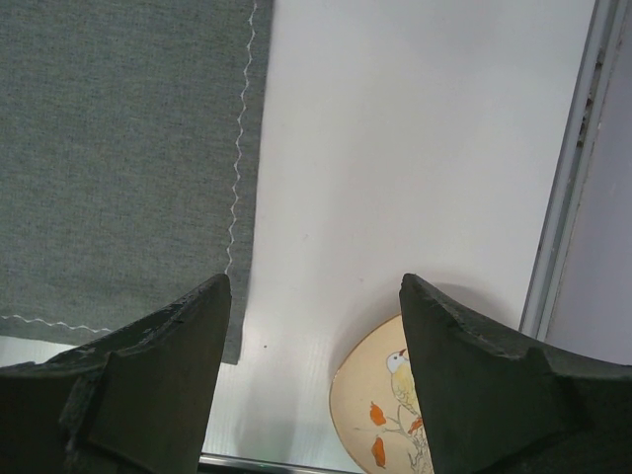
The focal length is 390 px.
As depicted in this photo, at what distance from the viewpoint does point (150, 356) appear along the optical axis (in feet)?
0.254

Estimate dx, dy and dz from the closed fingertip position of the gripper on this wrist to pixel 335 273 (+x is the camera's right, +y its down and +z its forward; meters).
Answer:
(0.018, 0.020, 0.246)

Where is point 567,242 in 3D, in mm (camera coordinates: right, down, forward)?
(263, 6, 405)

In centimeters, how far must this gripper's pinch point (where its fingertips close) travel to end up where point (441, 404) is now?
6.5

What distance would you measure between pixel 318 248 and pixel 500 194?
193 millimetres

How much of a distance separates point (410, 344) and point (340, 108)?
291 mm

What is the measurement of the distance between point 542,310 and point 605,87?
0.235 m

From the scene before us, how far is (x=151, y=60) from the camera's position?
1.187ft

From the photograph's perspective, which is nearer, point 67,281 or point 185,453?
point 185,453

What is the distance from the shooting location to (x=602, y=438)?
0.050 m

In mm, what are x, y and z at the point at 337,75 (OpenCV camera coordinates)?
(17, -155, 370)

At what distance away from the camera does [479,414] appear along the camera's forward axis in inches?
3.08

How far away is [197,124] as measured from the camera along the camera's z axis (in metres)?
0.371

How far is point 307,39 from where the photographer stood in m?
0.365

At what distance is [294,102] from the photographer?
372 mm

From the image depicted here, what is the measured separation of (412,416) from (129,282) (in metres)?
0.326

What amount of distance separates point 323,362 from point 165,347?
343 mm

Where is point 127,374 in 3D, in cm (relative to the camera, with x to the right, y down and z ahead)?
(-3.4, 2.5, 6.8)

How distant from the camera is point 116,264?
38.5 cm

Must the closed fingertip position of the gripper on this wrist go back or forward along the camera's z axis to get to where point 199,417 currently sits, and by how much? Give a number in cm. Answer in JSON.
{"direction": "back", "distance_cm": 3.9}

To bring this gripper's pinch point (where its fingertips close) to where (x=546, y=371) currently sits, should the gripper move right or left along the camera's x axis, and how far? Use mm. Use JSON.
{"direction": "right", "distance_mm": 37}

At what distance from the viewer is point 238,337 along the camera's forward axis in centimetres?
39.9

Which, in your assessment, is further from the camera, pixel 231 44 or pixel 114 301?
pixel 114 301

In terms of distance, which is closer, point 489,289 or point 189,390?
point 189,390

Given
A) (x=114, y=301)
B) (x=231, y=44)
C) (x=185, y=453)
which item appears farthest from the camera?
(x=114, y=301)

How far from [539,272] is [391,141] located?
0.690 feet

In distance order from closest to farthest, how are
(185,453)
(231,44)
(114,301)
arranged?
1. (185,453)
2. (231,44)
3. (114,301)
